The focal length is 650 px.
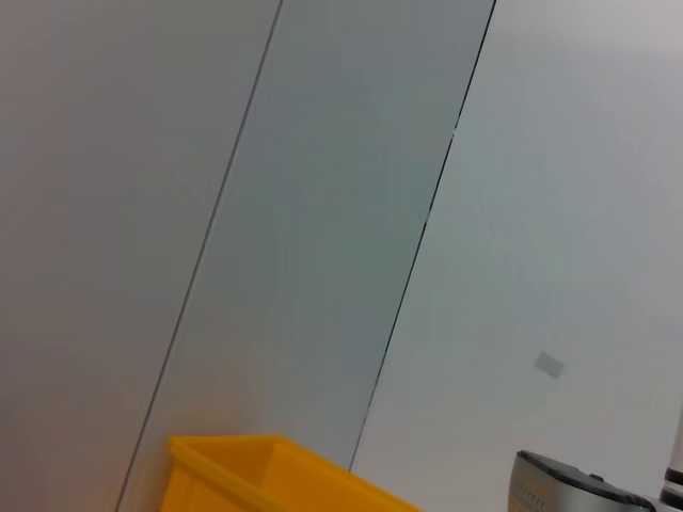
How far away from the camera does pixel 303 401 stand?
0.687m

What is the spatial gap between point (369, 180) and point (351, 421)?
0.303 meters

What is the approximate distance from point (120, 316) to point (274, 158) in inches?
7.39

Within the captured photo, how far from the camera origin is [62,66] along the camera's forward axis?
370 millimetres

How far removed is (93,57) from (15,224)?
4.24 inches

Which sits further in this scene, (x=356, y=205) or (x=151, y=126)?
(x=356, y=205)

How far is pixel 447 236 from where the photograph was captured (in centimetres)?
83.0

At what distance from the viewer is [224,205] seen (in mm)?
509

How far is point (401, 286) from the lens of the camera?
82.9 centimetres

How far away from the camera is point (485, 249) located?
80.6 centimetres

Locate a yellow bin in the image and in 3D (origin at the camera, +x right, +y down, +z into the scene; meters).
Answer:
(278, 476), at (-0.052, 0.199, 0.599)

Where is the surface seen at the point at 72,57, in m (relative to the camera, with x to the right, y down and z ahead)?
(-0.149, -0.115, 0.374)

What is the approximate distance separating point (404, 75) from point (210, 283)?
33.8 centimetres

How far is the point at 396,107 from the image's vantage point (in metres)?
0.706

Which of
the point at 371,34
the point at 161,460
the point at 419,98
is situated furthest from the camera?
the point at 419,98

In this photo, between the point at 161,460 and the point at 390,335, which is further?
the point at 390,335

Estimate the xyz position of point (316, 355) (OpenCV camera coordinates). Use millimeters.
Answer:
(-19, 103, 686)

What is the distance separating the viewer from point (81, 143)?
0.392 meters
